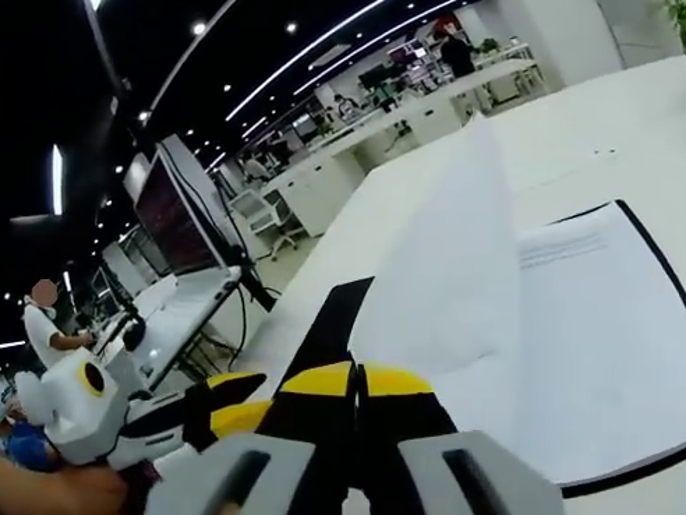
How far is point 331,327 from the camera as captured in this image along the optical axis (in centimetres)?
43.4

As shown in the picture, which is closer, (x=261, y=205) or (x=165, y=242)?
(x=165, y=242)

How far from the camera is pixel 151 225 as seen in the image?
1.929ft

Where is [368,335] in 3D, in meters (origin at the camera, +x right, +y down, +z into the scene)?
(0.033, 0.101, 0.369)

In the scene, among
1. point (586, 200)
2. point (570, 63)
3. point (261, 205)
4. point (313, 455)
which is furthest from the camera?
point (261, 205)

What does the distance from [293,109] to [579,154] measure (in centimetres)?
579.0

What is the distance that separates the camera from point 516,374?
19.9 centimetres

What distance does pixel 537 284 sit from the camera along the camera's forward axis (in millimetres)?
254

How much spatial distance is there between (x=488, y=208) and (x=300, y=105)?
5.72 metres

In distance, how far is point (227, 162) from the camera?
5356mm

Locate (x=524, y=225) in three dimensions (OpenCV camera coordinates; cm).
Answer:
(24.9, -4.0, 34.7)

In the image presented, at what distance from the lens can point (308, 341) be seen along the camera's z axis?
0.44 m

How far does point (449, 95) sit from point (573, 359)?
2.29 m

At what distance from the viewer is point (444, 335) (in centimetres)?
29.0

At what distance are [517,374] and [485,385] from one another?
0.03 metres

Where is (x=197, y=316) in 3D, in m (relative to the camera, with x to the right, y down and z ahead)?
(-0.232, 0.096, 0.424)

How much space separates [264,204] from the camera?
126.09 inches

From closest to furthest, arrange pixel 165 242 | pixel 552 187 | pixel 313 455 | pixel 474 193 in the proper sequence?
pixel 313 455
pixel 552 187
pixel 474 193
pixel 165 242

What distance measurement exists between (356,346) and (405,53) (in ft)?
17.08

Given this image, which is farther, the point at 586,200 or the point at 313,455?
the point at 586,200

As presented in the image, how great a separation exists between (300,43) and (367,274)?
5.27m

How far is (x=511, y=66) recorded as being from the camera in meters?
1.78

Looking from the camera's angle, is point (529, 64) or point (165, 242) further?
point (529, 64)
